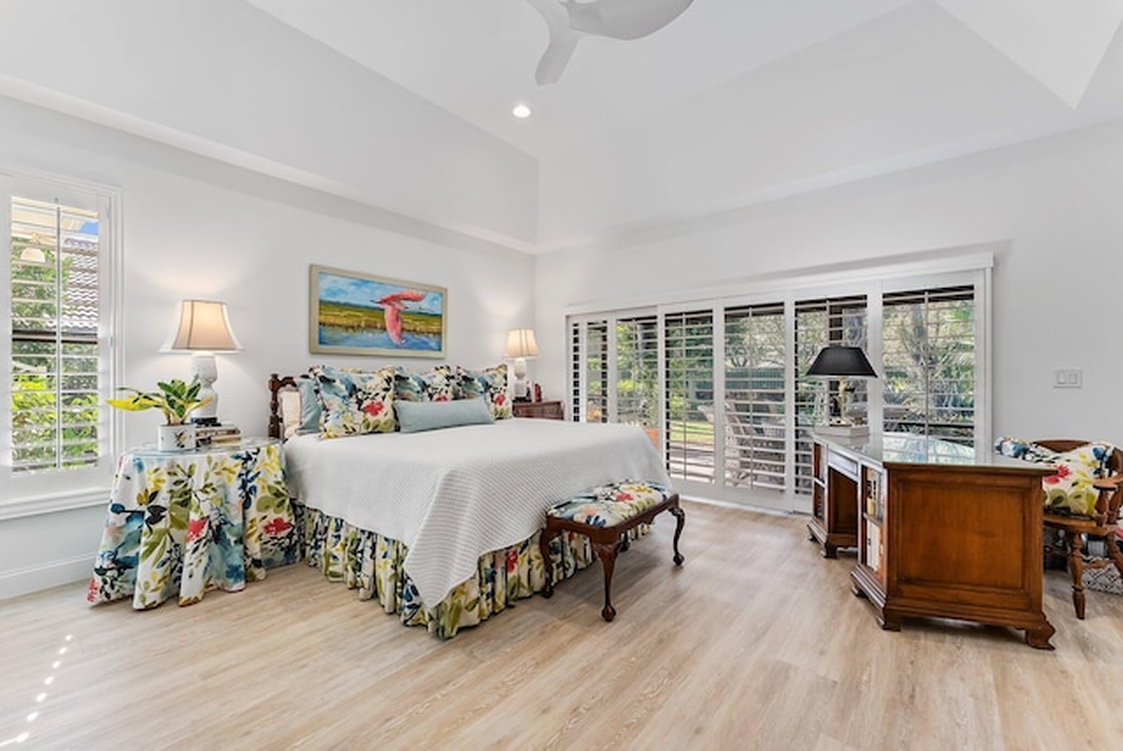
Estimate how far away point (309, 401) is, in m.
3.293
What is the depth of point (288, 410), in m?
3.320
